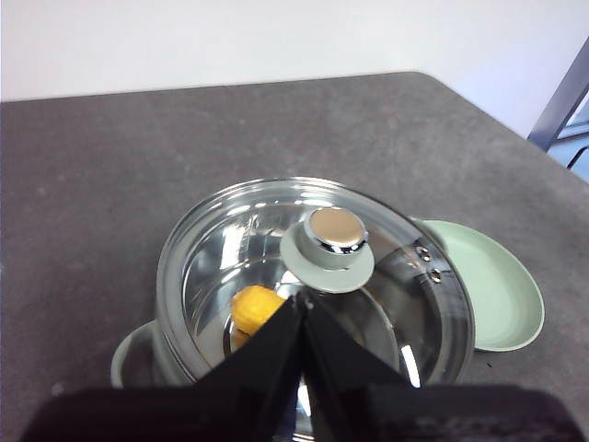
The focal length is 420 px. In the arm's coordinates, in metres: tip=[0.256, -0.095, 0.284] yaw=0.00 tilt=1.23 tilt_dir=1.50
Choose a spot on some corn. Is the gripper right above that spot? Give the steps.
Corn: pixel (255, 308)
Where the gripper would land: below the image
Error right in the image: about -0.007 m
Error up in the image: about 0.134 m
Image right, in the arm's axes = (cos(yaw), sin(yaw)) = (cos(0.00), sin(0.00)) = (1.000, 0.000)
Image up, in the arm's axes = (-sin(yaw), cos(yaw)) = (0.000, 1.000)
Move = error right * image right + error up * image up = -0.007 * (1.000, 0.000) + 0.134 * (0.000, 1.000) = (-0.007, 0.134) m
Goal = tip + move = (0.256, -0.095) + (-0.007, 0.134) = (0.249, 0.039) m
Distance to move = sqrt((-0.007)^2 + 0.134^2) = 0.134 m
Lined up (within 0.02 m)? 0.134 >= 0.02, so no
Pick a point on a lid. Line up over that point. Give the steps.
Lid: pixel (317, 277)
Where the gripper would land: below the image
Error right in the image: about 0.030 m
Error up in the image: about 0.107 m
Image right, in the arm's axes = (cos(yaw), sin(yaw)) = (cos(0.00), sin(0.00)) = (1.000, 0.000)
Image up, in the arm's axes = (-sin(yaw), cos(yaw)) = (0.000, 1.000)
Move = error right * image right + error up * image up = 0.030 * (1.000, 0.000) + 0.107 * (0.000, 1.000) = (0.030, 0.107) m
Goal = tip + move = (0.256, -0.095) + (0.030, 0.107) = (0.286, 0.012) m
Distance to move = sqrt(0.030^2 + 0.107^2) = 0.111 m
Lined up before moving (within 0.02 m)? 0.111 >= 0.02, so no
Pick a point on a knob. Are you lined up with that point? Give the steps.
Knob: pixel (329, 250)
Where the gripper would land: below the image
Error right in the image: about 0.033 m
Error up in the image: about 0.113 m
Image right, in the arm's axes = (cos(yaw), sin(yaw)) = (cos(0.00), sin(0.00)) = (1.000, 0.000)
Image up, in the arm's axes = (-sin(yaw), cos(yaw)) = (0.000, 1.000)
Move = error right * image right + error up * image up = 0.033 * (1.000, 0.000) + 0.113 * (0.000, 1.000) = (0.033, 0.113) m
Goal = tip + move = (0.256, -0.095) + (0.033, 0.113) = (0.289, 0.018) m
Distance to move = sqrt(0.033^2 + 0.113^2) = 0.118 m
Lined up (within 0.02 m)? 0.118 >= 0.02, so no
